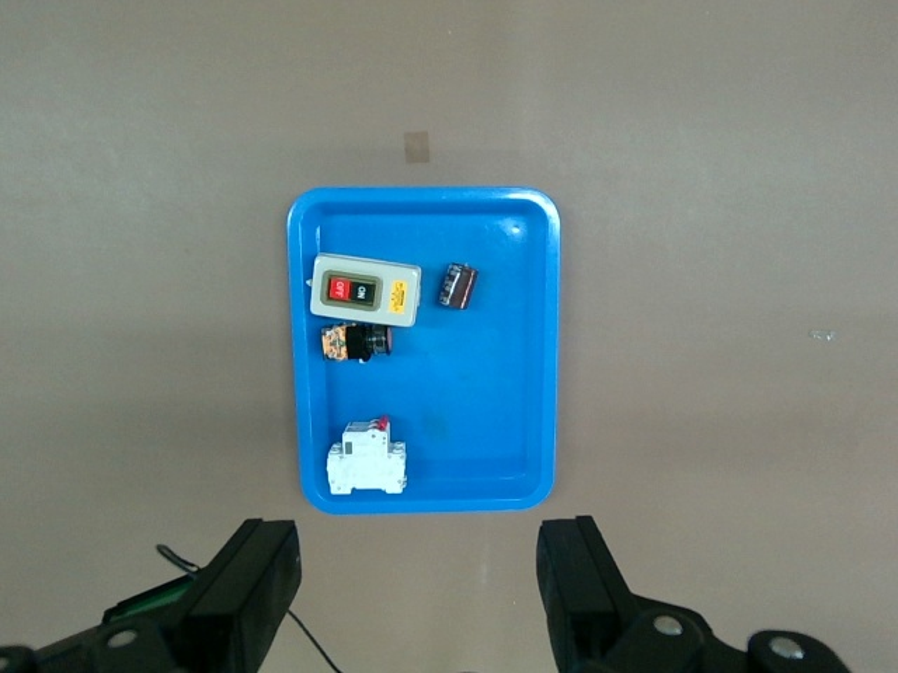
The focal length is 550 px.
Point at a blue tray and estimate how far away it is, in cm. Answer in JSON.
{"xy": [466, 384], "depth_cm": 58.0}
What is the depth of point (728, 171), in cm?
55.2
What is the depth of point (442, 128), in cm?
53.4
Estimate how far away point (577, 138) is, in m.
0.541
